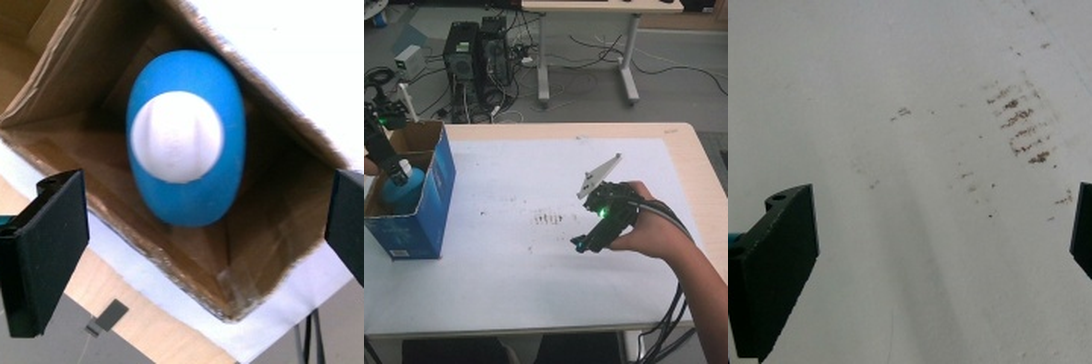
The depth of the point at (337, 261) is 32.7 cm.
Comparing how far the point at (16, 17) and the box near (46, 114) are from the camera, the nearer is the box near (46, 114).
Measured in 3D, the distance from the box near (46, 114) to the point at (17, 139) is 3.6 cm.
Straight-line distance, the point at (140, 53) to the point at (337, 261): 27.4 cm.
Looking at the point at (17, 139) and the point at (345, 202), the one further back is the point at (17, 139).
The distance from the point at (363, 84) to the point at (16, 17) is 30.2 cm.
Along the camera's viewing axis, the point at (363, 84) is 28.6 cm out.
